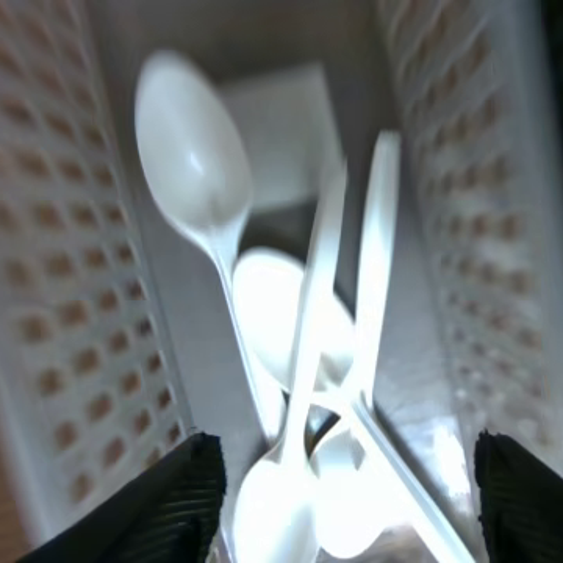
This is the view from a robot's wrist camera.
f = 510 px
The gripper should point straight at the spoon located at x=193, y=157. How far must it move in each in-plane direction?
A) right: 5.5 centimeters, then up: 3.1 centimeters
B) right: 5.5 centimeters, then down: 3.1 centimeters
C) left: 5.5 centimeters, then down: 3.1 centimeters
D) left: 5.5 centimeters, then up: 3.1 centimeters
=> D)
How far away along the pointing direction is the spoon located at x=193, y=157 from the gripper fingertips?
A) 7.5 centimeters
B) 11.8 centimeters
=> B)
